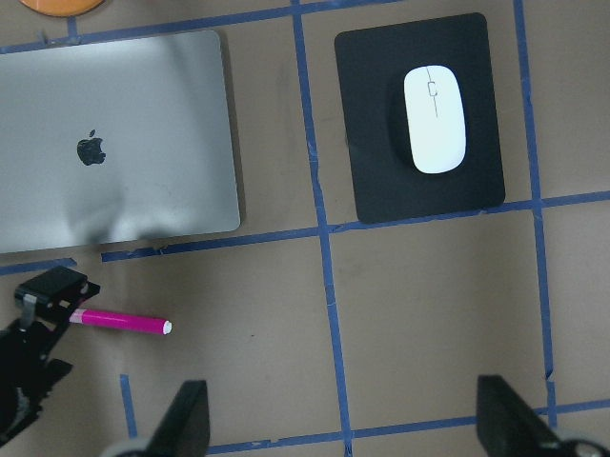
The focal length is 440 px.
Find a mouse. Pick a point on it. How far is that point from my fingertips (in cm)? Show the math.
Where the fingertips would meet: at (339, 387), depth ≈ 16.0 cm
Mouse: at (433, 97), depth ≈ 45.9 cm
Forward = object depth - fingertip depth = 45.9 - 16.0 = 29.9 cm
Right of the fingertips ≈ 11.9 cm
Down from the fingertips ≈ -19.3 cm
Total distance = √(forward² + right² + down²) = √(29.9² + 11.9² + (-19.3)²) = 37.5 cm
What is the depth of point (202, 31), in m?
0.475
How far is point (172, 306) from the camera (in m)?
0.503
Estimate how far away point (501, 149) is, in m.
0.488
